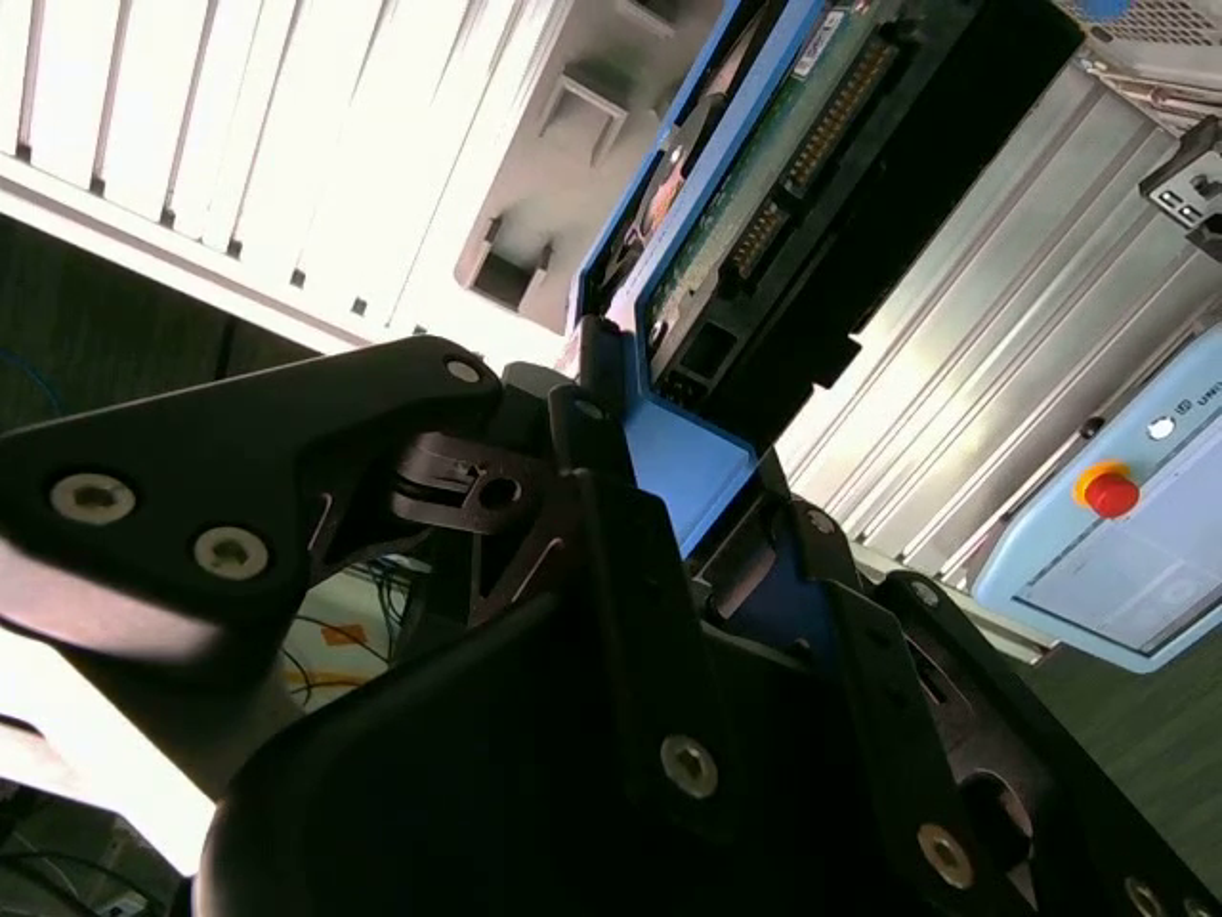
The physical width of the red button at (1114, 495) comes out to 0.030m.
